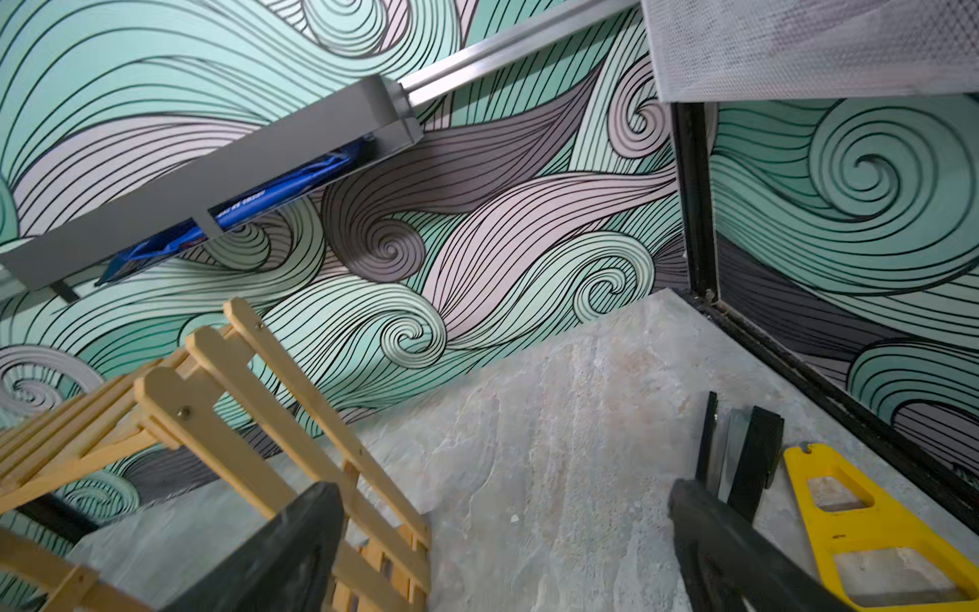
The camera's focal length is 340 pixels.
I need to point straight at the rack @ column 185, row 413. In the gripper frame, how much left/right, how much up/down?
15.9 cm left, 3.7 cm down
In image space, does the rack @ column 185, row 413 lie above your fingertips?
yes
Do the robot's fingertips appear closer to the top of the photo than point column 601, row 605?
yes
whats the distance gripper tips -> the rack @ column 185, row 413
17.7 cm
